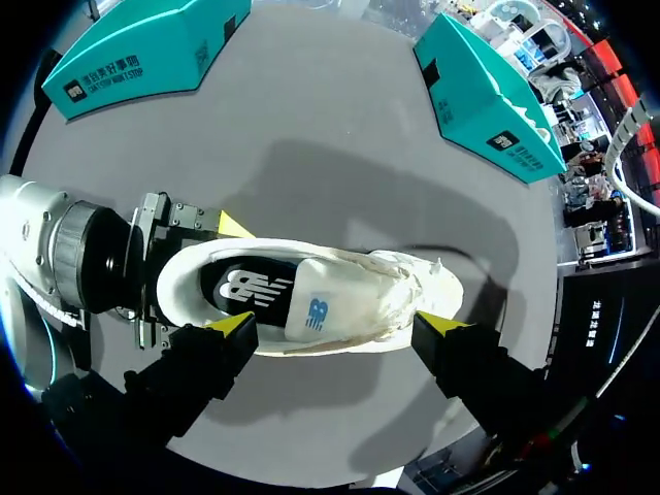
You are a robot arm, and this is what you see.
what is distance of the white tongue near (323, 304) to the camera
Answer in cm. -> 13.9 centimeters
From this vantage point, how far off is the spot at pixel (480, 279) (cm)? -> 29.8 centimeters
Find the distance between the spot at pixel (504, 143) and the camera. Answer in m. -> 0.279 meters
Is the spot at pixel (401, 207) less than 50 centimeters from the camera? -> yes
